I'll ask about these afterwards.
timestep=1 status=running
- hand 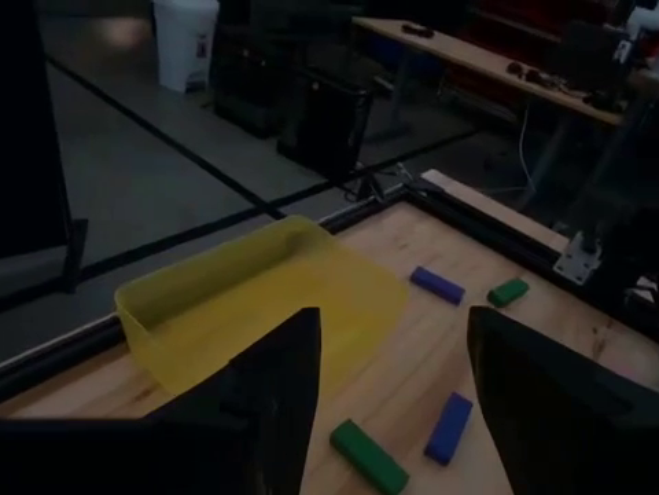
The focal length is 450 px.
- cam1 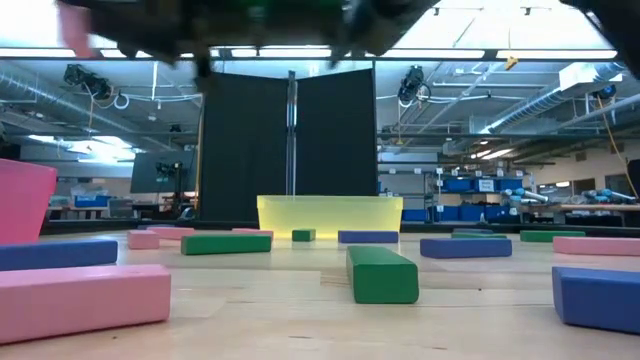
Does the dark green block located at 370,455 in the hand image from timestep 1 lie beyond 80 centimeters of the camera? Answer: No
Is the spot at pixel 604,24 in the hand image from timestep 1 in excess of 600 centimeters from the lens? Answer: No
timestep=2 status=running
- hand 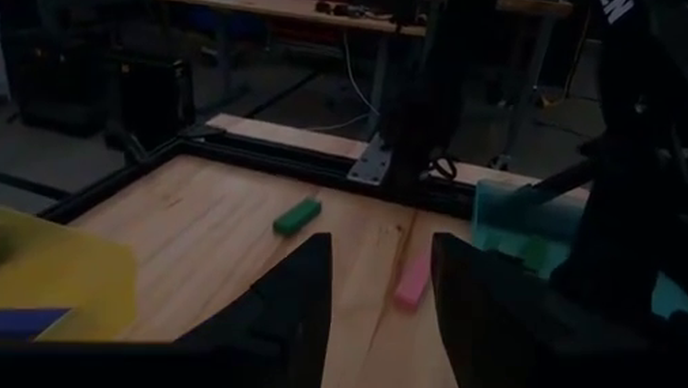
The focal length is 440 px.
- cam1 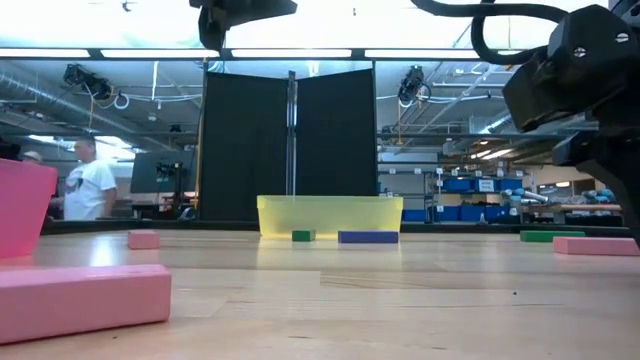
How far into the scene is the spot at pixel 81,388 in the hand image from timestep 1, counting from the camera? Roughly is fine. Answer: 41 centimeters
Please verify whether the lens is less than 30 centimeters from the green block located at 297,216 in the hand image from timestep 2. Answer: No
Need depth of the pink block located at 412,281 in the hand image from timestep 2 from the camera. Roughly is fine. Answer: 48 centimeters
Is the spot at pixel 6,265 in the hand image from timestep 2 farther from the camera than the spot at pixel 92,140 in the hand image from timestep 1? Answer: No
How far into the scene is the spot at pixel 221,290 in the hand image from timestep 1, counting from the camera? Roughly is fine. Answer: 53 centimeters
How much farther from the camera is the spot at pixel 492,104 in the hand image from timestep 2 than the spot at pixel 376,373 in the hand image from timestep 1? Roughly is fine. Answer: 286 centimeters
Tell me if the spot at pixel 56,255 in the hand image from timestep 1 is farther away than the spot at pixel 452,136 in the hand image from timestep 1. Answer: No
